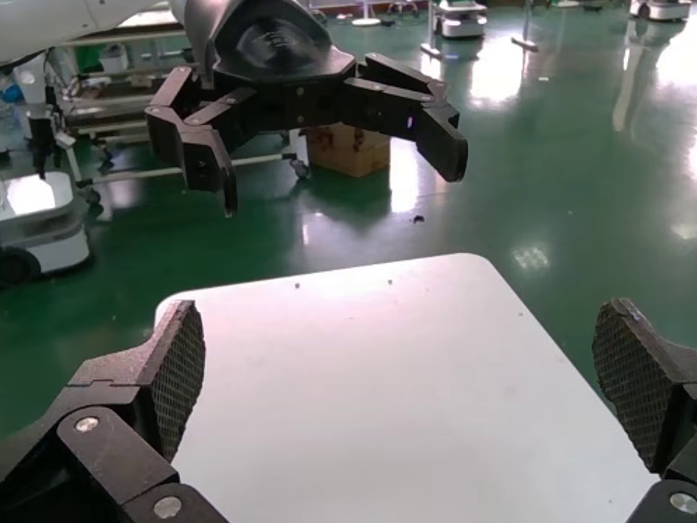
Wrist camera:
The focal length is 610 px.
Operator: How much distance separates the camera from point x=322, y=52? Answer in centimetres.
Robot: 33.8 centimetres.
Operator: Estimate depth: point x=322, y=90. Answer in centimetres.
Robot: 33.2 centimetres.
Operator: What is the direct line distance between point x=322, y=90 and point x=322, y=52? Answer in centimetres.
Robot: 2.3 centimetres.
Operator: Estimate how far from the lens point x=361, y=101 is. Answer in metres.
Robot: 0.333 metres.
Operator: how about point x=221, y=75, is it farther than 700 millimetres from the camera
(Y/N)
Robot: N.
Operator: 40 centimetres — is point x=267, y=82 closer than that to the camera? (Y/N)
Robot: Y.
